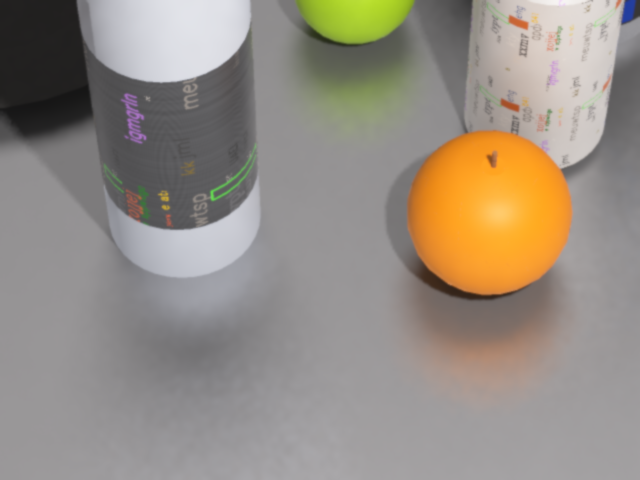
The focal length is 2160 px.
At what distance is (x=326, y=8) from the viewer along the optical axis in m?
1.11

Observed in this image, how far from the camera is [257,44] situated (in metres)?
1.15

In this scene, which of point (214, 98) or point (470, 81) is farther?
point (470, 81)

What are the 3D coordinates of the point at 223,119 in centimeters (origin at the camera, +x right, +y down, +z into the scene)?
(-4.4, -5.4, 97.7)

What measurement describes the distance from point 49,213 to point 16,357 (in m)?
0.09

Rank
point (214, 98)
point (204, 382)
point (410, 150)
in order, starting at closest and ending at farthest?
point (214, 98) → point (204, 382) → point (410, 150)

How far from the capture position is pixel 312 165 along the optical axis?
43.42 inches

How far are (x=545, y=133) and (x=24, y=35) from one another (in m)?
0.29

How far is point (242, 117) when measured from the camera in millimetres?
991

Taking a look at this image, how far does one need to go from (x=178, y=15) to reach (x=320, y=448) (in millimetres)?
223

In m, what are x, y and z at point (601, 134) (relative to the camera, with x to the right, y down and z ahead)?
(0.144, -0.054, 1.104)

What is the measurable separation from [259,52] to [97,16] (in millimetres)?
234

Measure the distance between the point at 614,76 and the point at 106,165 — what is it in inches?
11.24

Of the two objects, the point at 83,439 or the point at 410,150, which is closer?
the point at 83,439

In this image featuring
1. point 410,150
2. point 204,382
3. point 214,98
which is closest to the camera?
point 214,98

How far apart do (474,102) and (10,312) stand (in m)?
0.25

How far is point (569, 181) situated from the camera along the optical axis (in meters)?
1.10

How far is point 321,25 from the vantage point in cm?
112.2

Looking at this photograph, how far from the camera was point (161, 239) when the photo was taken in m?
1.04

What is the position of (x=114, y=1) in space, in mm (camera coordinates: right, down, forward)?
(-87, -100, 910)

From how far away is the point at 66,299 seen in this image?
105.6 cm

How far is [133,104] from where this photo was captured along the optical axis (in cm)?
95.7

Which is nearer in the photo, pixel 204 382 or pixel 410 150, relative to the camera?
pixel 204 382
